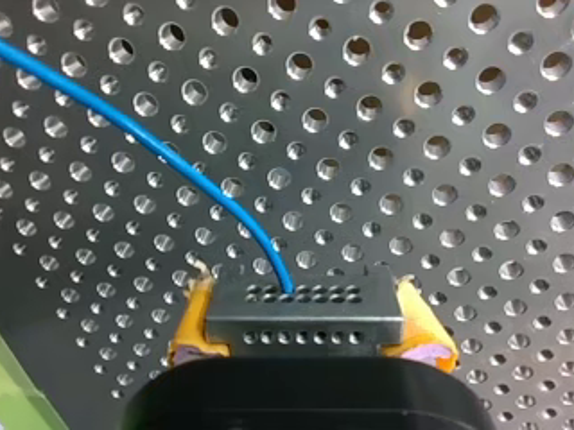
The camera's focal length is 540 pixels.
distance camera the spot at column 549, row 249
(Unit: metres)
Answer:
About 0.209 m.
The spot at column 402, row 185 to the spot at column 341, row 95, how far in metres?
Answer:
About 0.042 m.
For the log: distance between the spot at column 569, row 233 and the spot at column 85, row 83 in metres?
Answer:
About 0.190 m.
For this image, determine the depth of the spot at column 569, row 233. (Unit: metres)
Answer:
About 0.204 m.
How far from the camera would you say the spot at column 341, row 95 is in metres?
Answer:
About 0.190 m.
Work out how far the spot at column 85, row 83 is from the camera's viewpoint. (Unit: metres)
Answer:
About 0.202 m.
